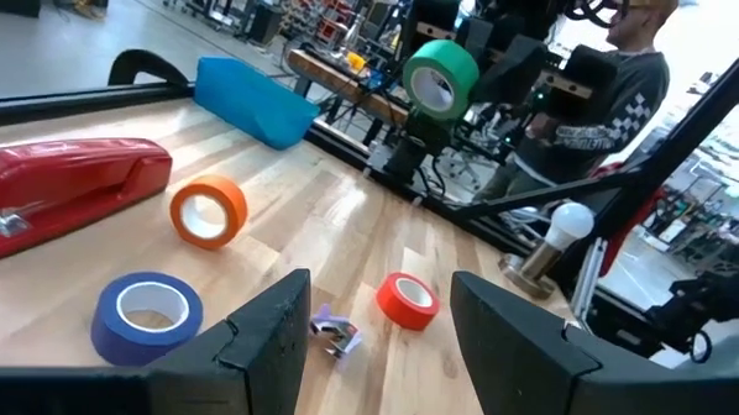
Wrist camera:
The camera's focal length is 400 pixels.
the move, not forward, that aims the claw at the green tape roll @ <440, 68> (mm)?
right 62 mm and up 65 mm

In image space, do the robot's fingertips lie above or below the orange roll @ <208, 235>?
below

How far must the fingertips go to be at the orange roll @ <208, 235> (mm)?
284 mm

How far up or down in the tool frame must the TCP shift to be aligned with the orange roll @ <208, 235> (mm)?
down 75 mm

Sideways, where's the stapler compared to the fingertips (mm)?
left 213 mm

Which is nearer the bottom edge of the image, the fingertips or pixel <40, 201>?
the fingertips

